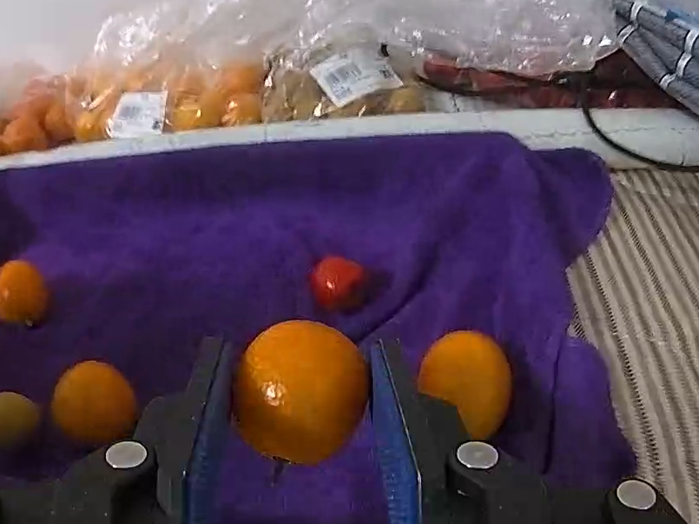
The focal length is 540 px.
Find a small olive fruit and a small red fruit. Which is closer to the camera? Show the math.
Small olive fruit: at (11, 415), depth ≈ 18.7 cm
Small red fruit: at (339, 281), depth ≈ 21.7 cm
Comparison: 18.7 < 21.7
Answer: small olive fruit
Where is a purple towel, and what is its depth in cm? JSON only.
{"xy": [221, 219], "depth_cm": 29.3}
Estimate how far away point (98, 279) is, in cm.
27.4
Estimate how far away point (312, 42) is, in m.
0.356
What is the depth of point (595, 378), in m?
0.146
